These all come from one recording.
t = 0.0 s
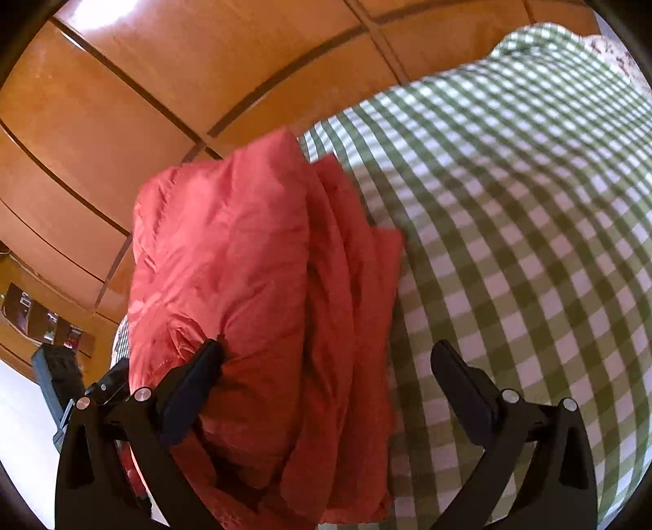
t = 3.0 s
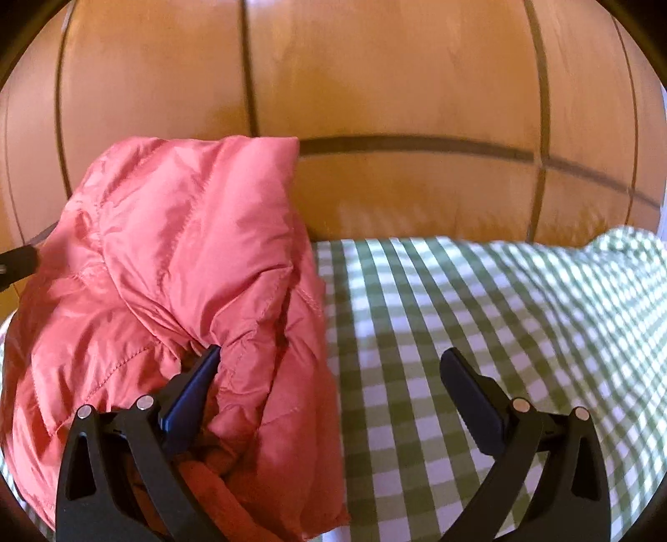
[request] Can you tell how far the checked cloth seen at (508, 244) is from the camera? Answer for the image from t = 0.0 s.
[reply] 152 millimetres
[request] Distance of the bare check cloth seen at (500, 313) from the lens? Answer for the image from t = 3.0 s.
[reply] 248 millimetres
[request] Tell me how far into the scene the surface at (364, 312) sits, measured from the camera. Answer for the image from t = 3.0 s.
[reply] 276 millimetres
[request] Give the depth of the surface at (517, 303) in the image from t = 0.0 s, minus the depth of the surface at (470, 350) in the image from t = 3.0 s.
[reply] -93 millimetres
